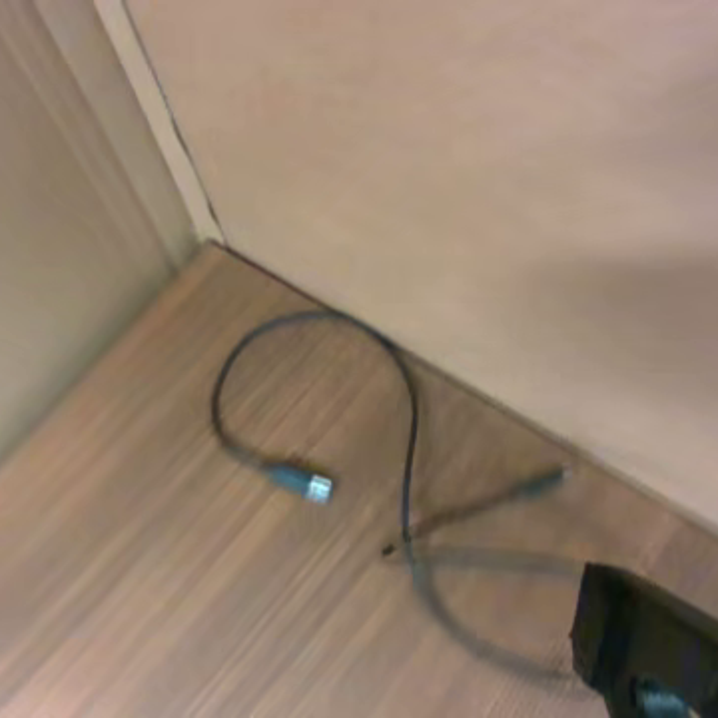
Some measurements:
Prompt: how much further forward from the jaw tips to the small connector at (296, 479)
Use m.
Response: Around 0.284 m forward.

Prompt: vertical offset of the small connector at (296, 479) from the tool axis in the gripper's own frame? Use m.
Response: Go 0.180 m down.

